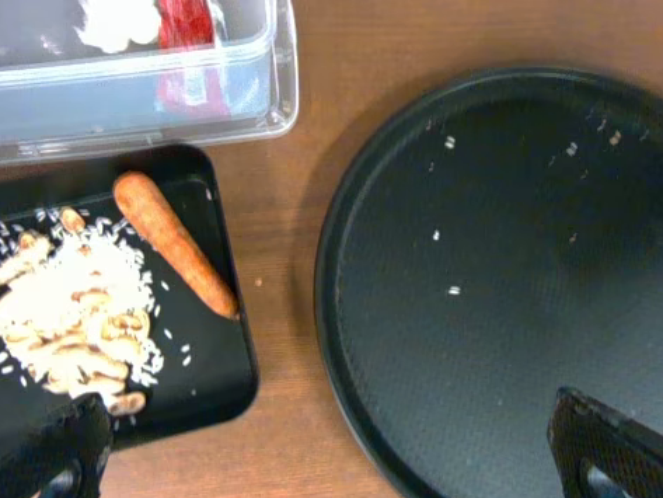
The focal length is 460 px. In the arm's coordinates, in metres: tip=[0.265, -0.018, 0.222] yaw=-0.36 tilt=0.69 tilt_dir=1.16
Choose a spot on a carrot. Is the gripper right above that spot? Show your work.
Carrot: pixel (143, 204)
Spot straight below the gripper: (317, 376)
Offset right in the image ≈ -0.120 m
Offset up in the image ≈ 0.113 m
Image right, in the arm's axes = (cos(yaw), sin(yaw)) = (cos(-0.36), sin(-0.36)) = (0.936, -0.352)
Image up, in the arm's axes = (-sin(yaw), cos(yaw)) = (0.352, 0.936)
Move = offset right · image right + offset up · image up = -0.120 · (0.936, -0.352) + 0.113 · (0.352, 0.936) = (-0.073, 0.148) m
Goal = tip + move = (0.265, -0.018) + (-0.073, 0.148) = (0.192, 0.130) m
Distance to move = √((-0.073)² + 0.148²) = 0.165 m
Lined up (within 0.02 m)? 0.165 ≥ 0.02, so no
